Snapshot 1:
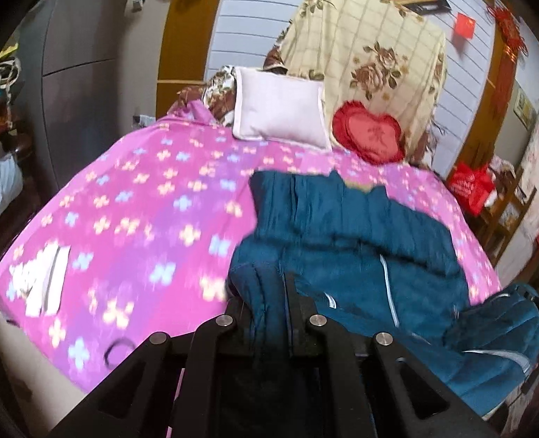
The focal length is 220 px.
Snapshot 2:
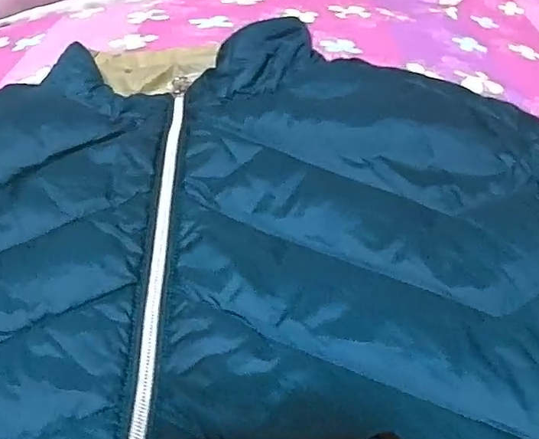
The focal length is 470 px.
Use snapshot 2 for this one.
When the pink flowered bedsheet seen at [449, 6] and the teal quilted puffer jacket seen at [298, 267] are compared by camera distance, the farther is the pink flowered bedsheet.
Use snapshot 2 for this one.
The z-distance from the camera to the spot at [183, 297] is 0.185 m.
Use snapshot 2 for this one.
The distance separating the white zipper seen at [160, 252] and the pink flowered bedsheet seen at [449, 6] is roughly 0.521 m.
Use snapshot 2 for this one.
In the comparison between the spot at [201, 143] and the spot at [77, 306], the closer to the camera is the spot at [77, 306].
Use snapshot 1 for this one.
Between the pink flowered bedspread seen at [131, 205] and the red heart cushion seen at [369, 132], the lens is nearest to the pink flowered bedspread.
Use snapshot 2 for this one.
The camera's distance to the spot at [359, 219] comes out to 0.215 m.
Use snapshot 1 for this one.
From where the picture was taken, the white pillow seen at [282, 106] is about 0.768 m away.
